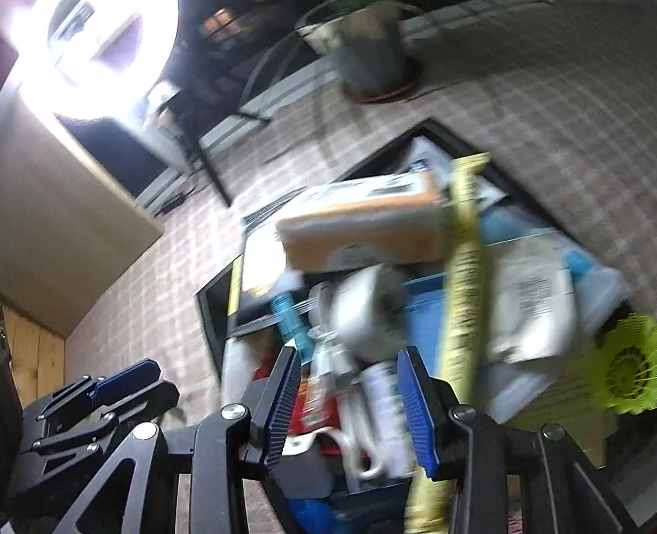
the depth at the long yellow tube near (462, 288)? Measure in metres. From the lens, the long yellow tube near (462, 288) is about 0.160 metres away.
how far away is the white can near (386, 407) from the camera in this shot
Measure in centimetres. The white can near (386, 407) sits 16.1 centimetres from the camera.
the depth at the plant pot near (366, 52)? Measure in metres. The plant pot near (366, 52) sits 0.312 metres from the camera.
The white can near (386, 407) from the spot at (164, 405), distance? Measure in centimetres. The real-world distance between the white can near (386, 407) and the spot at (164, 405) is approximately 14.3 centimetres.
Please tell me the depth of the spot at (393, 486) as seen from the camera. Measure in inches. In camera coordinates, the spot at (393, 486) has a depth of 5.6 inches.
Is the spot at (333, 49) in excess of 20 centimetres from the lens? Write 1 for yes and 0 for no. 1
